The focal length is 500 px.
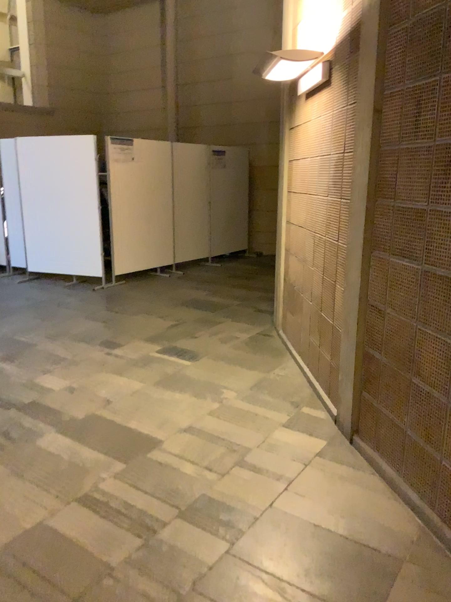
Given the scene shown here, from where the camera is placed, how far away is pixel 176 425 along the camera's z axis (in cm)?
298

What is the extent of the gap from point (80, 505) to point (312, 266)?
2068 mm

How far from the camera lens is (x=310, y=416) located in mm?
3098

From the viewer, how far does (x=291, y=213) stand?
3945 mm

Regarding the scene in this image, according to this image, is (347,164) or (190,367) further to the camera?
(190,367)

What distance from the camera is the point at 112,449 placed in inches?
107

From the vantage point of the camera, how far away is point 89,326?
4898mm

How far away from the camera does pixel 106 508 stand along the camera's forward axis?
2.24m

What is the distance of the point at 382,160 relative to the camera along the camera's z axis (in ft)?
7.68

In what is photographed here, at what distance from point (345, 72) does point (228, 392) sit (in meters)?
2.11

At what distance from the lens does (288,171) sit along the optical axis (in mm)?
3969

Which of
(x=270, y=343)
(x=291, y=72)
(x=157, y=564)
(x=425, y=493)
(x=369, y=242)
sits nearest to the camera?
(x=157, y=564)

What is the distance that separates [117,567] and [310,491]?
94 centimetres

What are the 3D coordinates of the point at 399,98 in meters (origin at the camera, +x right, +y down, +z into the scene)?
(0.76, -0.85, 2.18)

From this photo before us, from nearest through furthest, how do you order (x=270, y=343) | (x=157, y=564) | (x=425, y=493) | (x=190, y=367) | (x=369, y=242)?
(x=157, y=564), (x=425, y=493), (x=369, y=242), (x=190, y=367), (x=270, y=343)

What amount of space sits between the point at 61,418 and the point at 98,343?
140cm

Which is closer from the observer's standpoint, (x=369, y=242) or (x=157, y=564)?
(x=157, y=564)

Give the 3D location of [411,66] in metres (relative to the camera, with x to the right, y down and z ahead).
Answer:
(0.78, -0.95, 2.08)

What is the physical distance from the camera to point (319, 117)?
3.23m

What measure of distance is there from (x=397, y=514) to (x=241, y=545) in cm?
71

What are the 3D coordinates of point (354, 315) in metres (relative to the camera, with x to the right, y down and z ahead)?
(0.70, 0.11, 2.68)

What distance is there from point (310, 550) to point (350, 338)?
114cm

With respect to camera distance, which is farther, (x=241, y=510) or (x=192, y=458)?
(x=192, y=458)
